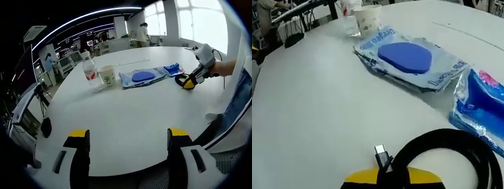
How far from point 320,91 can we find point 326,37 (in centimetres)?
30.6

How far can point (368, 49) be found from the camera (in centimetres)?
28.7

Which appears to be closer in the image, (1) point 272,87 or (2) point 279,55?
(1) point 272,87

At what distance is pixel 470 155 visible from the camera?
0.363 ft

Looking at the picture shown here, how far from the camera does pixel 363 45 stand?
0.295m

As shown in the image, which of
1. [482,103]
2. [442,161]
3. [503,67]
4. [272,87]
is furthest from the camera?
[272,87]

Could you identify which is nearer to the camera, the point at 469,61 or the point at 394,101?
the point at 394,101

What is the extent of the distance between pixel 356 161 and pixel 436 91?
11.8 cm

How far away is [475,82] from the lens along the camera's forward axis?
0.470ft

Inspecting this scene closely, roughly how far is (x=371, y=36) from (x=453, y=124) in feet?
0.828

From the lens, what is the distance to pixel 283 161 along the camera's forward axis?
0.451ft

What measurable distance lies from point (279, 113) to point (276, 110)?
13mm

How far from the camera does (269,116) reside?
20.4cm

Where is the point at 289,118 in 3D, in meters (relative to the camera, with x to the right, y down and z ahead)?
(-0.137, 0.034, 0.192)

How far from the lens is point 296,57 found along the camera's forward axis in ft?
1.230

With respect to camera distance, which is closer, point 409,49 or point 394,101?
point 394,101

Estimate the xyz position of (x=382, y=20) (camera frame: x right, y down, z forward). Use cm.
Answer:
(1.2, -27.3, 48.1)

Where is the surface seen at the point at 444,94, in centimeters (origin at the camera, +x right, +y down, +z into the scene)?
(8.8, 0.0, 17.6)

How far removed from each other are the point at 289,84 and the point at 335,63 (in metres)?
0.110

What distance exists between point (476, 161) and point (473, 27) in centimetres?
45.8

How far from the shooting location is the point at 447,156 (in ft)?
0.386

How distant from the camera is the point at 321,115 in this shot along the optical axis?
0.607 ft

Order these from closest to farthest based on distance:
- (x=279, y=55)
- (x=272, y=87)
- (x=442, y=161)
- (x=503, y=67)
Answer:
(x=442, y=161) → (x=503, y=67) → (x=272, y=87) → (x=279, y=55)
